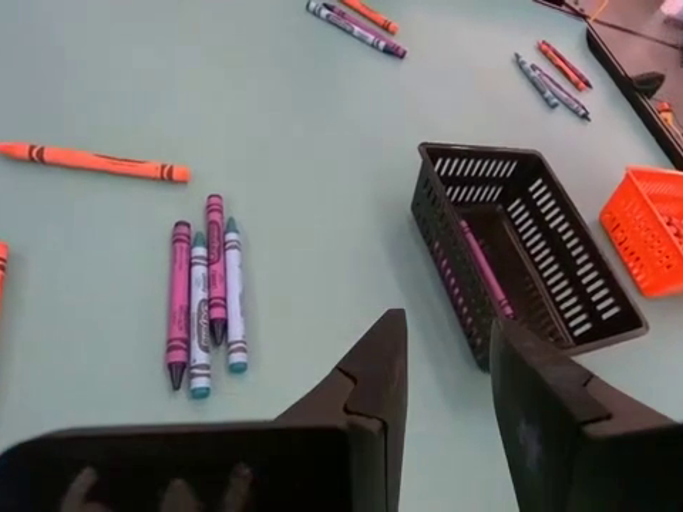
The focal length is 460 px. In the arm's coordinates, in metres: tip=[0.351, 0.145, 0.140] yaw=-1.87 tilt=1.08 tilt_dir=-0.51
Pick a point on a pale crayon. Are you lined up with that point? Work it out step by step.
Pale crayon: pixel (236, 346)
Where the gripper would land, going straight down: (324, 472)
Gap right in the image ≈ -0.051 m
Gap up in the image ≈ 0.049 m
Image right, in the arm's axes = (cos(yaw), sin(yaw)) = (cos(-1.87), sin(-1.87)) = (-0.295, -0.956)
Image up, in the arm's axes = (-sin(yaw), cos(yaw)) = (0.956, -0.295)
Move = gap right × image right + gap up × image up = -0.051 × (-0.295, -0.956) + 0.049 × (0.956, -0.295) = (0.062, 0.034) m
Target = tip + move = (0.351, 0.145) + (0.062, 0.034) = (0.413, 0.179) m
Length of the move = √(0.062² + 0.034²) = 0.071 m
Lined up (within 0.02 m)? 0.071 ≥ 0.02, so no
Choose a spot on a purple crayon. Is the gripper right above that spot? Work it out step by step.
Purple crayon: pixel (214, 201)
Where the gripper would land, going straight down: (324, 472)
Gap right in the image ≈ -0.083 m
Gap up in the image ≈ 0.133 m
Image right, in the arm's axes = (cos(yaw), sin(yaw)) = (cos(-1.87), sin(-1.87)) = (-0.295, -0.956)
Image up, in the arm's axes = (-sin(yaw), cos(yaw)) = (0.956, -0.295)
Move = gap right × image right + gap up × image up = -0.083 × (-0.295, -0.956) + 0.133 × (0.956, -0.295) = (0.152, 0.040) m
Target = tip + move = (0.351, 0.145) + (0.152, 0.040) = (0.503, 0.185) m
Length of the move = √(0.152² + 0.040²) = 0.157 m
Lined up (within 0.02 m)? 0.157 ≥ 0.02, so no
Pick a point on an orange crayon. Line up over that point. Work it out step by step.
Orange crayon: pixel (74, 158)
Where the gripper would land, going straight down: (324, 472)
Gap right in the image ≈ -0.154 m
Gap up in the image ≈ 0.135 m
Image right, in the arm's axes = (cos(yaw), sin(yaw)) = (cos(-1.87), sin(-1.87)) = (-0.295, -0.956)
Image up, in the arm's axes = (-sin(yaw), cos(yaw)) = (0.956, -0.295)
Move = gap right × image right + gap up × image up = -0.154 × (-0.295, -0.956) + 0.135 × (0.956, -0.295) = (0.174, 0.107) m
Target = tip + move = (0.351, 0.145) + (0.174, 0.107) = (0.525, 0.252) m
Length of the move = √(0.174² + 0.107²) = 0.204 m
Already lined up (within 0.02 m)? 0.204 ≥ 0.02, so no
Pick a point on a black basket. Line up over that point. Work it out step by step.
Black basket: pixel (488, 187)
Where the gripper would land, going straight down: (324, 472)
Gap right in the image ≈ 0.095 m
Gap up in the image ≈ 0.205 m
Image right, in the arm's axes = (cos(yaw), sin(yaw)) = (cos(-1.87), sin(-1.87)) = (-0.295, -0.956)
Image up, in the arm's axes = (-sin(yaw), cos(yaw)) = (0.956, -0.295)
Move = gap right × image right + gap up × image up = 0.095 × (-0.295, -0.956) + 0.205 × (0.956, -0.295) = (0.168, -0.151) m
Target = tip + move = (0.351, 0.145) + (0.168, -0.151) = (0.519, -0.006) m
Length of the move = √(0.168² + (-0.151)²) = 0.226 m
Already lined up (within 0.02 m)? 0.226 ≥ 0.02, so no
